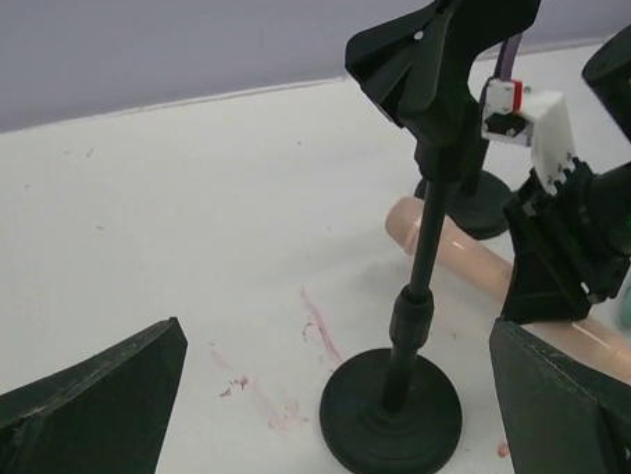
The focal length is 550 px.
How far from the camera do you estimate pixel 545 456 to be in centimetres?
10.2

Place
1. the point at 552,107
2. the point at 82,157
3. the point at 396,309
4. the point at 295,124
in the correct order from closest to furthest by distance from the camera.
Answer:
the point at 396,309, the point at 552,107, the point at 82,157, the point at 295,124

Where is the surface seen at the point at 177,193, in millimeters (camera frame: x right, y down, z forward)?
(-147, -46, 601)

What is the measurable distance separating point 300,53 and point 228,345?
0.453 m

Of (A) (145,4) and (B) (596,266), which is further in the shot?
(A) (145,4)

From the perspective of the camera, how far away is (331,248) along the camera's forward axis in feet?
1.784

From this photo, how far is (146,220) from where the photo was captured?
1.870ft

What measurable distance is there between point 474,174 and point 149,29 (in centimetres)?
41.8

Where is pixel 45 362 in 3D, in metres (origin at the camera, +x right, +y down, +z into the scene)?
(-0.218, 0.102, 0.450)

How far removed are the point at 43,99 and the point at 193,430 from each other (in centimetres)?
47.5

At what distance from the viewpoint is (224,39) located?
70.9 cm

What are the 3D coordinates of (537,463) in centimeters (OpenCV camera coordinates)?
(4.6, 4.7, 10.7)

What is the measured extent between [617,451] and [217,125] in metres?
0.663

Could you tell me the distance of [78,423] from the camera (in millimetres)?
95

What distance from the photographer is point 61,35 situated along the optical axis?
644 mm

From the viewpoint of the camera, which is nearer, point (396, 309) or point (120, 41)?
point (396, 309)

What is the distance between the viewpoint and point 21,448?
0.261 ft

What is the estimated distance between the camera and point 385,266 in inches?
20.75

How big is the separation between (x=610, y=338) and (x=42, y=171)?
595 mm

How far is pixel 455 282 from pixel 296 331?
0.159m

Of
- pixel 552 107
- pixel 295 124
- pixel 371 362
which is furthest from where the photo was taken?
pixel 295 124

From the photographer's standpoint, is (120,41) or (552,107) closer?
(552,107)

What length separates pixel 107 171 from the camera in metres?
0.627
